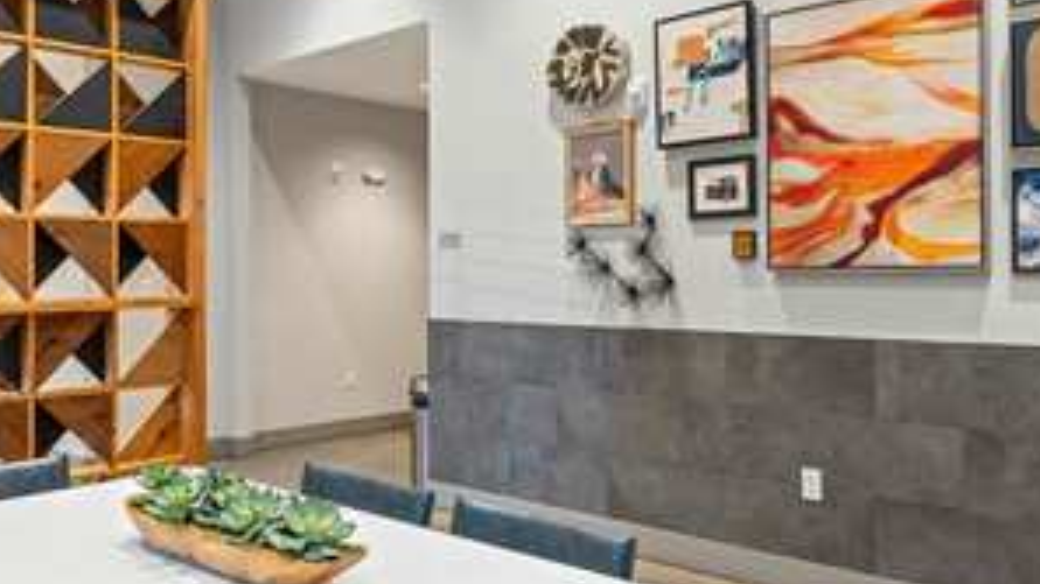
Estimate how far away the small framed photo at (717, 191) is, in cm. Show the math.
Opposite edges: (685, 188), (758, 188)
Actual size ≈ 31.0 cm
Apparent size = 758 − 685 = 73 px
Focal length ≈ 950 px
Depth = focal length × actual size ÷ apparent size = 950 × 31.0 ÷ 73 = 403.4 cm
